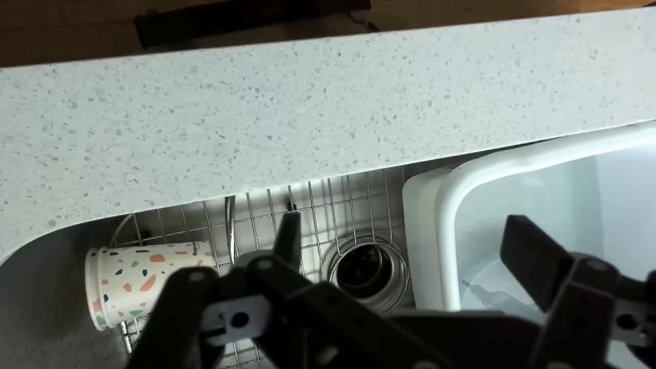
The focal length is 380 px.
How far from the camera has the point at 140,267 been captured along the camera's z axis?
0.39m

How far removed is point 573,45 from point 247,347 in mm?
518

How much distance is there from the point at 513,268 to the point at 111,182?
23.5cm

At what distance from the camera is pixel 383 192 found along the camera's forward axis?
0.54m

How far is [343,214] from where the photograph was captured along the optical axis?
0.53 meters

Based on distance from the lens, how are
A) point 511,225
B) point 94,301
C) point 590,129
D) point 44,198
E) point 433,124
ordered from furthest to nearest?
point 94,301, point 590,129, point 433,124, point 44,198, point 511,225

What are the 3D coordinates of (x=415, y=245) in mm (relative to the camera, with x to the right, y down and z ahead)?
(114, 80, 502)

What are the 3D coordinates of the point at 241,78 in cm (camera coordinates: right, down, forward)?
(-5.9, -7.2, 25.0)

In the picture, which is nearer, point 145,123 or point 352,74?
point 145,123

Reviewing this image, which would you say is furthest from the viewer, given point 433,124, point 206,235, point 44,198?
point 206,235

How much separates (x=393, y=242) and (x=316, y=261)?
0.12 m

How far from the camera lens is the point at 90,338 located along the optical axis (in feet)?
1.36

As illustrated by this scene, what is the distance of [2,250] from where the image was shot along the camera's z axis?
0.765ft

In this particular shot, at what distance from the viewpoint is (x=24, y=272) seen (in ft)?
1.02

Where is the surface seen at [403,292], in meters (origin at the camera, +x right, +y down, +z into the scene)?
(0.110, 0.162, 0.571)

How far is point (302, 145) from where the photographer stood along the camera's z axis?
0.27 meters

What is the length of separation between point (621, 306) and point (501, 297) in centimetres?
51.5

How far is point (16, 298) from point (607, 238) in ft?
2.38

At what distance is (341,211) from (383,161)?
253mm

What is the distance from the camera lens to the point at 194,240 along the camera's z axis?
1.551ft

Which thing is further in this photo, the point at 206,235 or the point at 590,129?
the point at 206,235

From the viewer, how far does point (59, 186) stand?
234mm

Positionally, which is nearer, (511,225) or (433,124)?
(511,225)
